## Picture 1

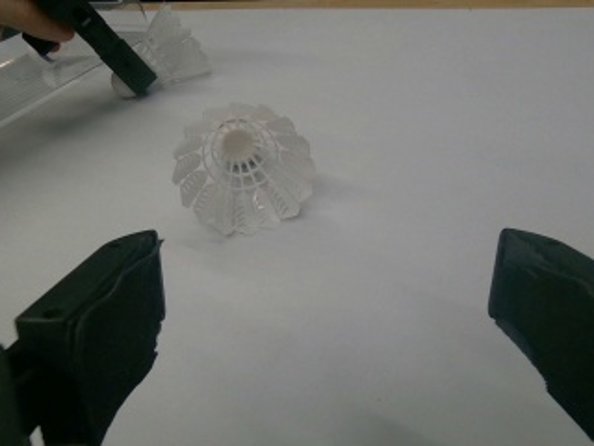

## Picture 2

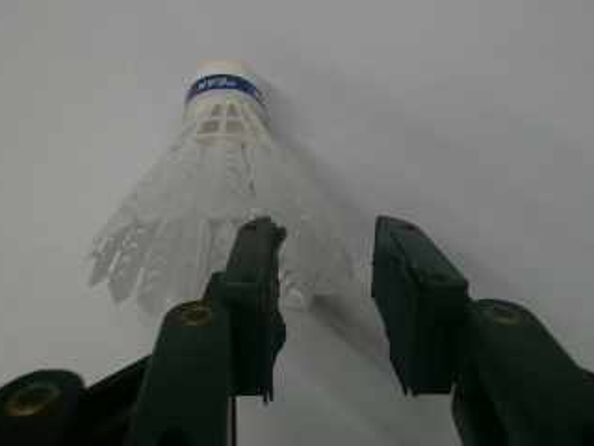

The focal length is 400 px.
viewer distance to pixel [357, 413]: 12 cm
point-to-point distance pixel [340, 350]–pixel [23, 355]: 10 cm
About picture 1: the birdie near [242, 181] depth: 19 cm
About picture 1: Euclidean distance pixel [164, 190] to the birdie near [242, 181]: 7 cm
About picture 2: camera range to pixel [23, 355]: 13 cm
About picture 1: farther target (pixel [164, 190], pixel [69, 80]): pixel [69, 80]
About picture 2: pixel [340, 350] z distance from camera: 13 cm
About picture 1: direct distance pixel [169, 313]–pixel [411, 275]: 10 cm
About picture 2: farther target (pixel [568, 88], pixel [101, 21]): pixel [101, 21]
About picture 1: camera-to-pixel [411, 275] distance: 17 cm
